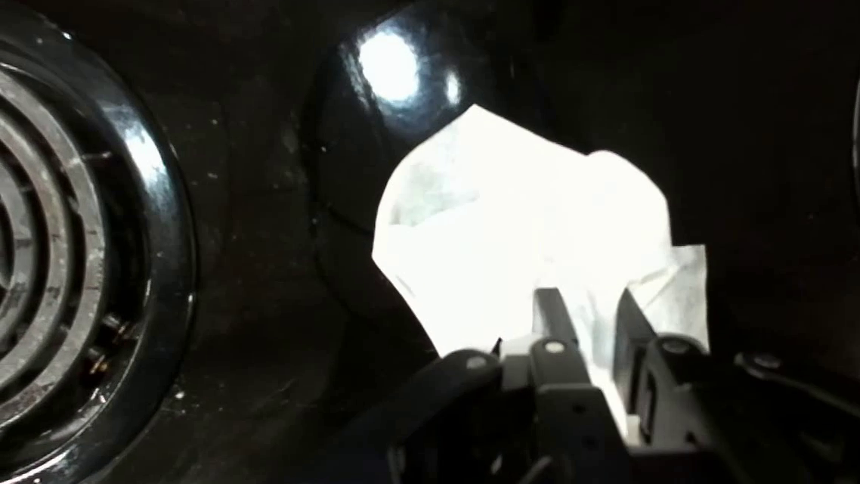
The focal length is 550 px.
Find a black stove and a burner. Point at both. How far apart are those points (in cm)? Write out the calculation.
Black stove: at (209, 330), depth ≈ 20.0 cm
Burner: at (95, 229), depth ≈ 18.6 cm
Offset across the image ≈ 4.7 cm
Depth offset = 20.0 − 18.6 = 1.4 cm
Straight-line distance = √(offset across the image² + depth offset²) = √(4.7² + 1.4²) = 4.9 cm
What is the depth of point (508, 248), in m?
0.17
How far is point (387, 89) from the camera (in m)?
0.19
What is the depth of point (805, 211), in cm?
19.5
